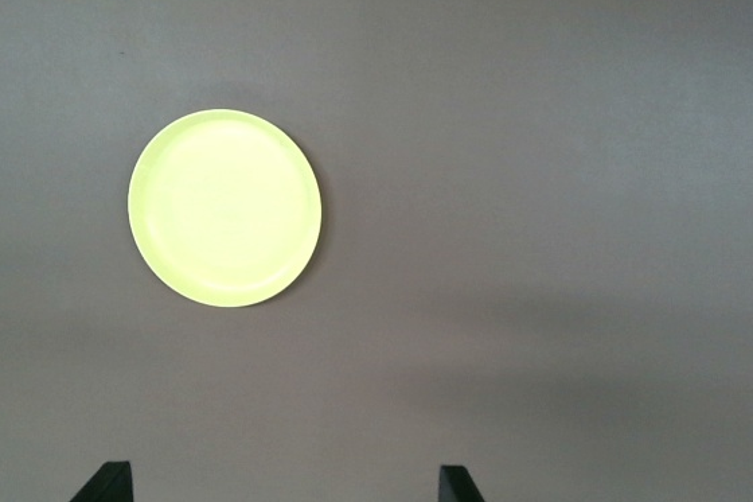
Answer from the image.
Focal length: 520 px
I'm about to grab the yellow plate seen at (225, 211). How wide is it (centimeters)? Round it.
Answer: around 19cm
How far is the yellow plate seen at (225, 211) from where the picture was taken (centimeters)? Round it.
Answer: around 51cm
